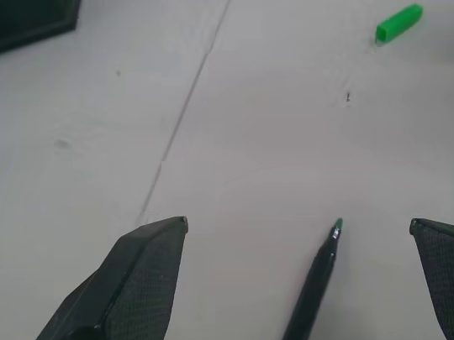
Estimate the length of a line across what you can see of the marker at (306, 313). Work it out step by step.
Real size ≈ 1.1 cm
Endpoints: (294, 308), (316, 317)
Apparent size = sqrt((316 - 294)^2 + (317 - 308)^2) = 24 px
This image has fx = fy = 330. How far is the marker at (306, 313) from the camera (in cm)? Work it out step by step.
Distance from the camera = focal length * real size / apparent size = 330 * 1.1 / 24 = 15.1 cm
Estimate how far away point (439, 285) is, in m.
0.09
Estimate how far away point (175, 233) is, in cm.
9.4
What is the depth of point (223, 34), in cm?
29.3
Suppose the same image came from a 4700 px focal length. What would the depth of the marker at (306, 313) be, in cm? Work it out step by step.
Distance from the camera = focal length * real size / apparent size = 4700 * 1.1 / 24 = 215.4 cm
